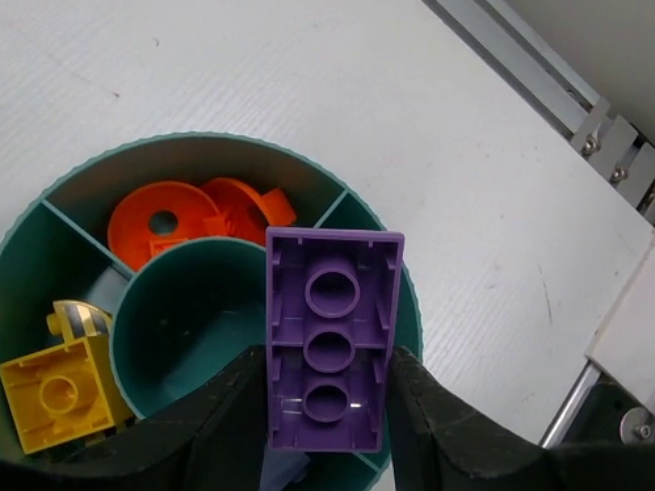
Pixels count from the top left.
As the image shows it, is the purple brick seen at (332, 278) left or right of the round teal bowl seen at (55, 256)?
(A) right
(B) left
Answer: A
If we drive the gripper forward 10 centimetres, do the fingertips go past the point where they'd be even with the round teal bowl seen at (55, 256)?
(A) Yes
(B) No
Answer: A
